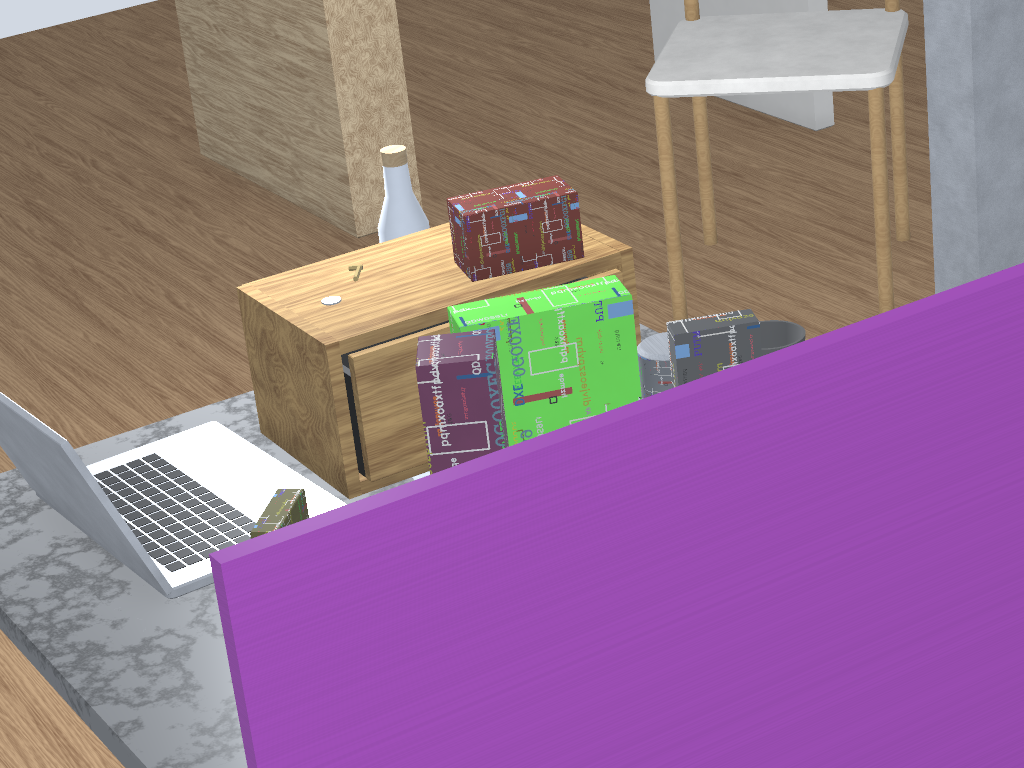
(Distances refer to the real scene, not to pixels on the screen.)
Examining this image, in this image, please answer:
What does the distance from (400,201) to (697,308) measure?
5.839 ft

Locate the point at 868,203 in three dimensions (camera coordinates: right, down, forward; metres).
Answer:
(0.726, -0.368, 4.895)

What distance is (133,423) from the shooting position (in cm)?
428.4

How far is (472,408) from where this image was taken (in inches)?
83.63

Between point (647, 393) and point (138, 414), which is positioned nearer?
point (647, 393)

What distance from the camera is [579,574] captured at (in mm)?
1831

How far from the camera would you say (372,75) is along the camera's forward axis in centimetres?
493.6

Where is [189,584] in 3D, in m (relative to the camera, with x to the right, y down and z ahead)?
(-0.311, 0.193, 2.316)

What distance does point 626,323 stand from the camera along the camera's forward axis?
2.309 meters

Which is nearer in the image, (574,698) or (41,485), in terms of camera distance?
(574,698)

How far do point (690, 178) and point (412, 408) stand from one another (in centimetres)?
277.6

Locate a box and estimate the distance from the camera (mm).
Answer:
[515, 228], 2506 mm

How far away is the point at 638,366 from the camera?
232.9cm

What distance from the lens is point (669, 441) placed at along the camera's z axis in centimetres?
183.8

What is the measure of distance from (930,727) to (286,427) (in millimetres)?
813

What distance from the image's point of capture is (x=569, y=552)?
1.820 meters

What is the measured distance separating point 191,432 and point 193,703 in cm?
56.2

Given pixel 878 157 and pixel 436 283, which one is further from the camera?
pixel 878 157
